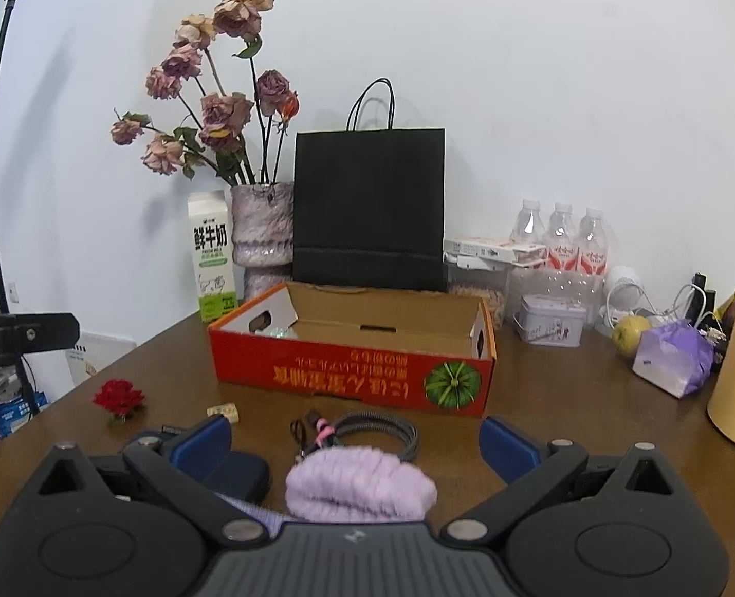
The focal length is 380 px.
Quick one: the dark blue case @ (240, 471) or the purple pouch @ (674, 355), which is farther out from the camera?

The purple pouch

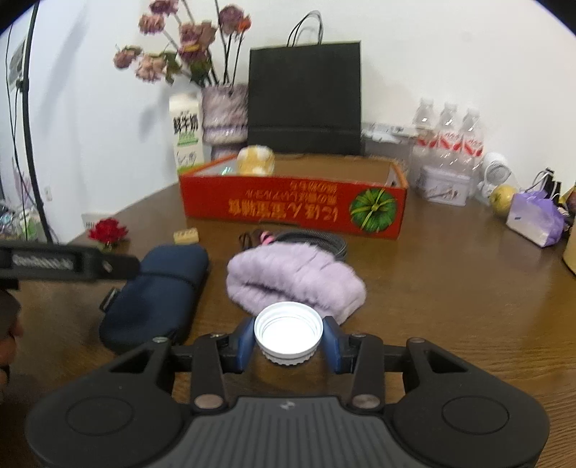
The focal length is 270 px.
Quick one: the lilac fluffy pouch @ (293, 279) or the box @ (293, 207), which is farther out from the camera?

The box

